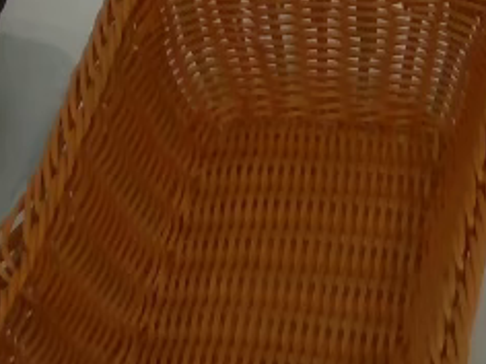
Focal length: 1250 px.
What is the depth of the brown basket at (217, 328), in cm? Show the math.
Actual span ≈ 19.0 cm
Edges: (34, 176), (480, 274)
Span in pixels = √((480 - 34)² + (274 - 176)²) = 457 px
Depth = focal length × actual span / span in pixels = 1250 × 19.0 / 457 = 52.0 cm
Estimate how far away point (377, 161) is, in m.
0.601
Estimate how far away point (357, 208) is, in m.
0.586
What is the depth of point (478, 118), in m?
0.530
